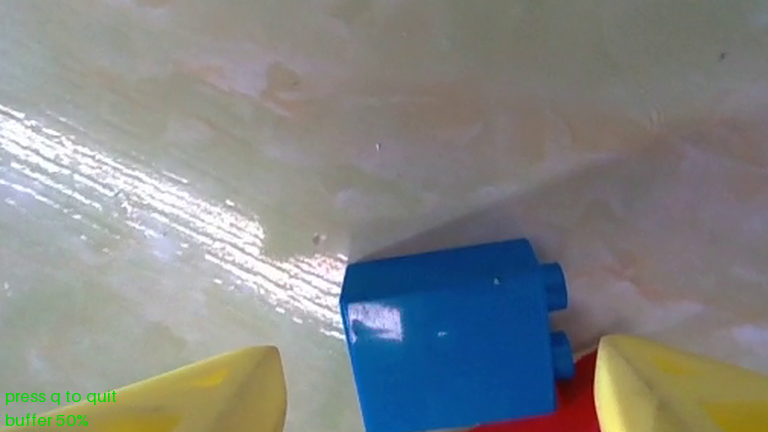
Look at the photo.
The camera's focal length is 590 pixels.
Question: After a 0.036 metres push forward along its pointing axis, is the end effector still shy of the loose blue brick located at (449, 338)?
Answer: no

